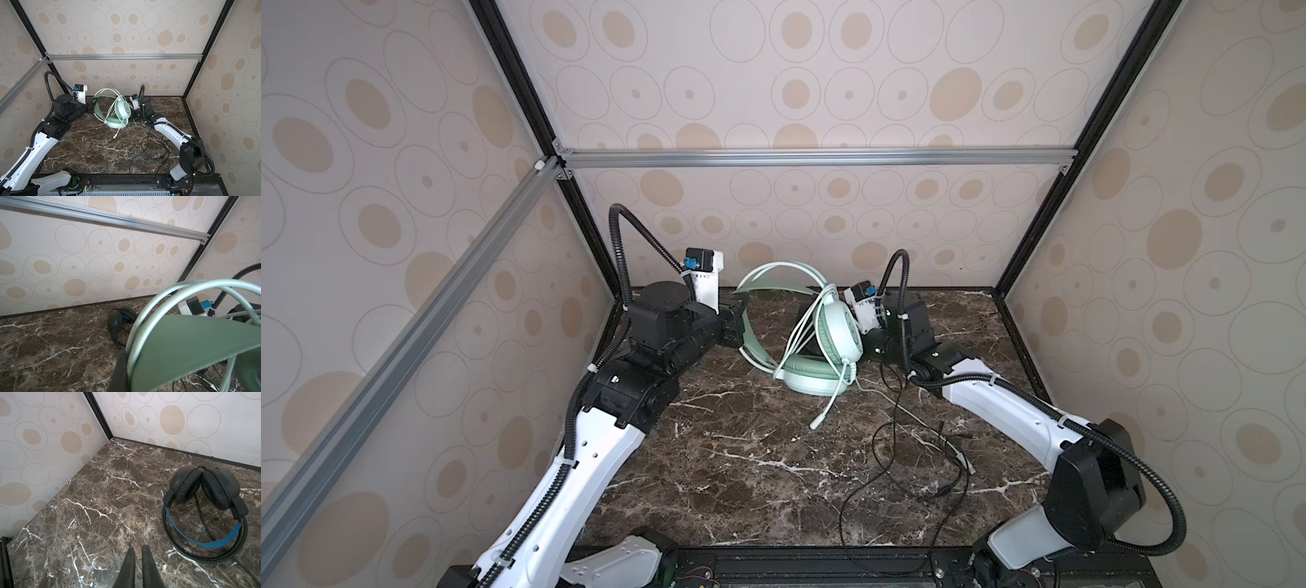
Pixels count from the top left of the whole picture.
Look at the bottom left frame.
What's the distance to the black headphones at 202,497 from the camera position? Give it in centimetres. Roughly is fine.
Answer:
32
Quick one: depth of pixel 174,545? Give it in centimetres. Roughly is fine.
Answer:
27
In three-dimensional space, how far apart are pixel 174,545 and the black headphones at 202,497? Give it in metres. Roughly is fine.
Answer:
0.16
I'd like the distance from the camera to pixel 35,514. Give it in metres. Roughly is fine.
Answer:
0.62
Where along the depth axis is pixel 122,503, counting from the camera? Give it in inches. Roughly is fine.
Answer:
16
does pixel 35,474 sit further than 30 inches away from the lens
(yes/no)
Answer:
no
